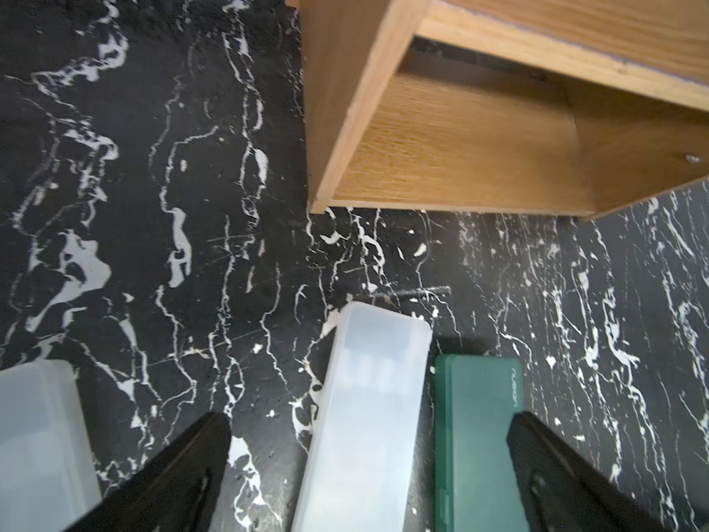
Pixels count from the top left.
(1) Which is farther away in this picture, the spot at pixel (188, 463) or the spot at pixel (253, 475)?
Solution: the spot at pixel (253, 475)
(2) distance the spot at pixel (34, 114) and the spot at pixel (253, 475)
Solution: 266 mm
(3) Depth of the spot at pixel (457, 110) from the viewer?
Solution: 284 mm
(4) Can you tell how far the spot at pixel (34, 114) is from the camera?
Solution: 207 mm
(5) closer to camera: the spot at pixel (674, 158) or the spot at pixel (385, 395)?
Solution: the spot at pixel (385, 395)
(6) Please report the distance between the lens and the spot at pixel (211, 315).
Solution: 212 mm
